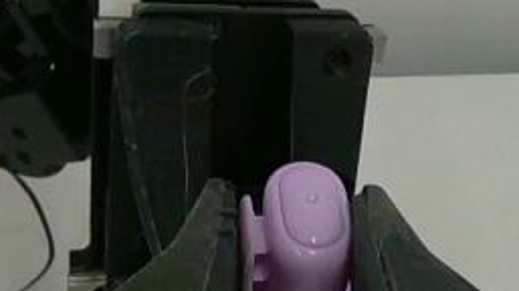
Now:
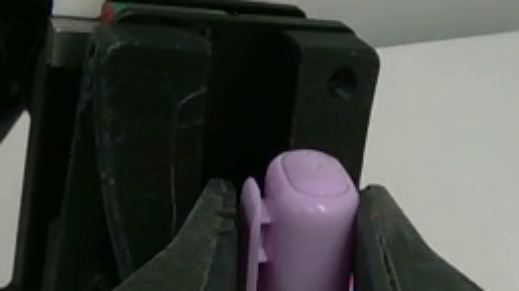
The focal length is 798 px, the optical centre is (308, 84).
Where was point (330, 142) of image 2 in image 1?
moved
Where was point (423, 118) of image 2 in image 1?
out of view
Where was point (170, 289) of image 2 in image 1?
on the gripper
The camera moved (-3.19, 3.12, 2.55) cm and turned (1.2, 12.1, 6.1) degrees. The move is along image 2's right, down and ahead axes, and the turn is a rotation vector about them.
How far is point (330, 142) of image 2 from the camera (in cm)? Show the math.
Same point in image 1: it moved, so can't triangulate
Depth: about 17.0 cm
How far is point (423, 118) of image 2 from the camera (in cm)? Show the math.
Same point in image 1: out of view, so can't triangulate
Depth: about 71.2 cm
